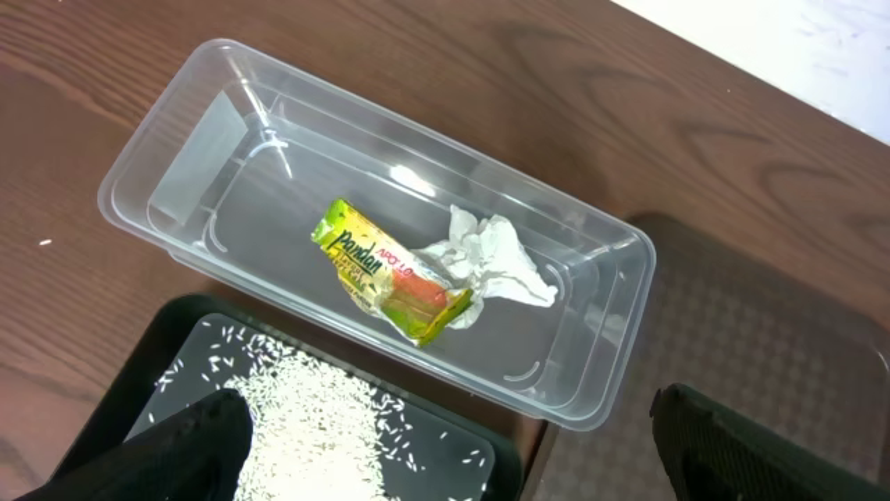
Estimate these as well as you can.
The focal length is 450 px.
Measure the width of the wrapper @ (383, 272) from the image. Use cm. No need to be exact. 6 centimeters
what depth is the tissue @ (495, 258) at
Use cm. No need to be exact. 34 centimeters
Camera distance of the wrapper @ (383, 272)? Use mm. 342 millimeters
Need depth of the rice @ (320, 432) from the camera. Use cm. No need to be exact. 33 centimeters
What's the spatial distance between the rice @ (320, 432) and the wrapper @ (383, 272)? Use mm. 126 millimeters
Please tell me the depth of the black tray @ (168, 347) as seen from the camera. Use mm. 325 millimeters
